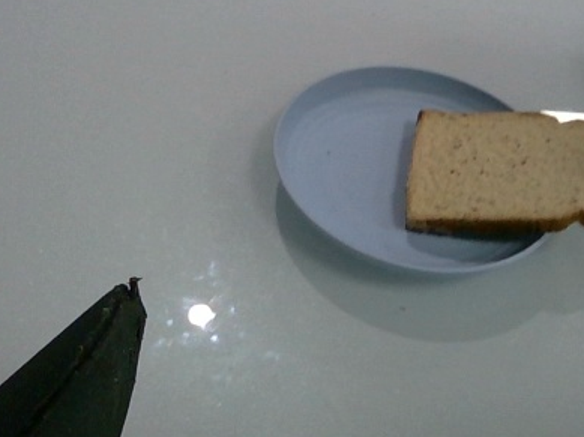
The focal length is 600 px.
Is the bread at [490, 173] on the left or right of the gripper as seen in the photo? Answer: right
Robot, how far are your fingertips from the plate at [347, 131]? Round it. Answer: 35cm
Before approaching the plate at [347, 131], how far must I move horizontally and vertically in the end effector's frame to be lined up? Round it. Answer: right: 2cm, down: 15cm
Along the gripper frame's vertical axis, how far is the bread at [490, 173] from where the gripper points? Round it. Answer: down: 14cm
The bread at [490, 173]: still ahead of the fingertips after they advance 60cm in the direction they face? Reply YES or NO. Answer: NO
